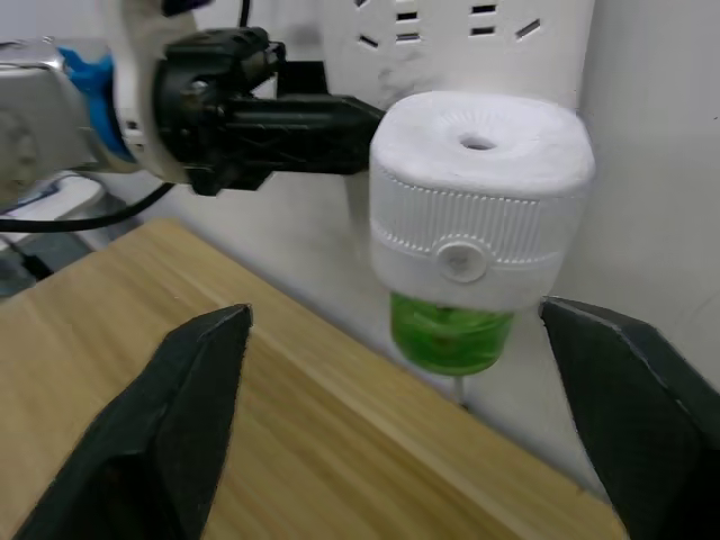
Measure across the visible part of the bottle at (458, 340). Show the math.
Physical size ~ 3.7 cm
Edges: (391, 328), (502, 349)
Size in the image = sqrt((502 - 391)**2 + (349 - 328)**2) = 113 px
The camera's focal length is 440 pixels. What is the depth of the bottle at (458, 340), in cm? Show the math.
Distance = focal length * physical size / size in the image = 440 * 3.7 / 113 = 14.4 cm
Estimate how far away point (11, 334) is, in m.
0.478
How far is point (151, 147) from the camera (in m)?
0.173
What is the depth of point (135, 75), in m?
0.160
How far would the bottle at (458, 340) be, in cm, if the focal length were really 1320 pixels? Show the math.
Distance = focal length * physical size / size in the image = 1320 * 3.7 / 113 = 43.2 cm
